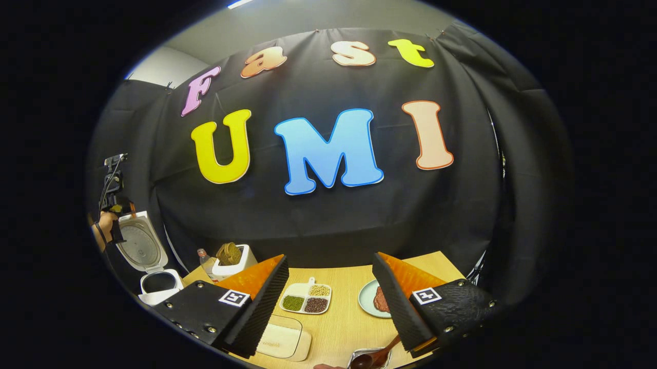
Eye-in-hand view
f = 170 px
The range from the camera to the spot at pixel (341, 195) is 550 mm.
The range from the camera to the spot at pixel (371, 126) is 512 mm.
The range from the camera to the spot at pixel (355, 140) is 522 mm.
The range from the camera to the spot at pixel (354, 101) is 504 mm.
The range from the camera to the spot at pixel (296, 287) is 467 mm.
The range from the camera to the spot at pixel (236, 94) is 516 mm.
